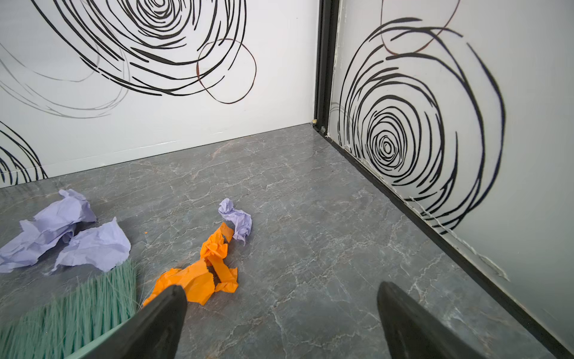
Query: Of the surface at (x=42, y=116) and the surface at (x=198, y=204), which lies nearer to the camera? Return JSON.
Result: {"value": "surface at (x=198, y=204)"}
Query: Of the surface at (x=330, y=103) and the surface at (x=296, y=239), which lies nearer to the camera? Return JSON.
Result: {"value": "surface at (x=296, y=239)"}
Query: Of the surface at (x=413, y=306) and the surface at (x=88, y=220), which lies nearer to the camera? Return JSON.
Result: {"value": "surface at (x=413, y=306)"}
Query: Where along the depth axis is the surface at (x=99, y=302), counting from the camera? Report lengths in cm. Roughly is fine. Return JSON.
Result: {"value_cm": 20}
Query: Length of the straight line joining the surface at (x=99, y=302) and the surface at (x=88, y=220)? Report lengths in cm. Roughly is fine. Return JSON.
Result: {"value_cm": 13}
